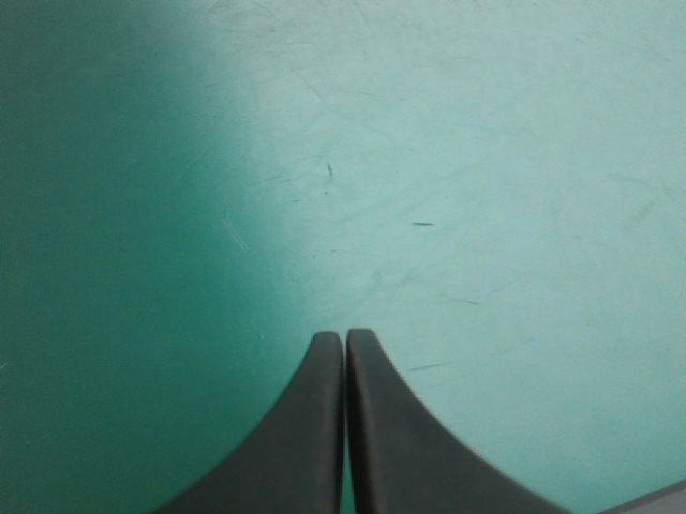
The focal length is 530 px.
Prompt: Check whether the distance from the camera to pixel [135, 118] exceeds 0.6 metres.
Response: no

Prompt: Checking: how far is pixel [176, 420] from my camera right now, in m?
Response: 0.208 metres

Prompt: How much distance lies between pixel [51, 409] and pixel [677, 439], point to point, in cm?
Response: 24.3 centimetres

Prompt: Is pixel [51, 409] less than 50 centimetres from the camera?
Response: yes

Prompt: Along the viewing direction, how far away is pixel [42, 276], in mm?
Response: 230 millimetres

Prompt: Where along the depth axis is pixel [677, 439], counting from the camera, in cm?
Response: 20.6 centimetres

